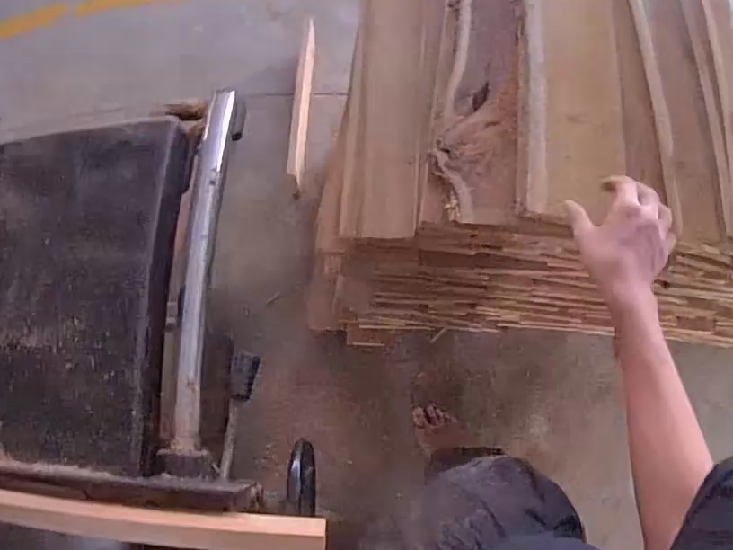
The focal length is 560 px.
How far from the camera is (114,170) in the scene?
2.075 ft

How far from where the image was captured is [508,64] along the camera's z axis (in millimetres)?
708

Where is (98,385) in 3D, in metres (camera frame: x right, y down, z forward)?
(-0.302, 0.110, 0.559)

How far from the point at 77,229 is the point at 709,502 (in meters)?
0.69

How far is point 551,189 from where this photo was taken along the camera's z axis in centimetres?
64.9

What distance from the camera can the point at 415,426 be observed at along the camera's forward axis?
1.36 meters

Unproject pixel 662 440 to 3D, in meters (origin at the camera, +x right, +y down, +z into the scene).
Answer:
(0.249, 0.130, 0.400)

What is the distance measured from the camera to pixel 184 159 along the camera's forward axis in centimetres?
70.1

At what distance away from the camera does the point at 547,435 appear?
1347 mm

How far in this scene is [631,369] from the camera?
436 millimetres

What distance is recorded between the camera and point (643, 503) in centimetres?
38.8

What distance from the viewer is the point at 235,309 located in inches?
58.10

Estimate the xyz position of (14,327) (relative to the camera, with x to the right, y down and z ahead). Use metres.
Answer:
(-0.430, 0.041, 0.574)
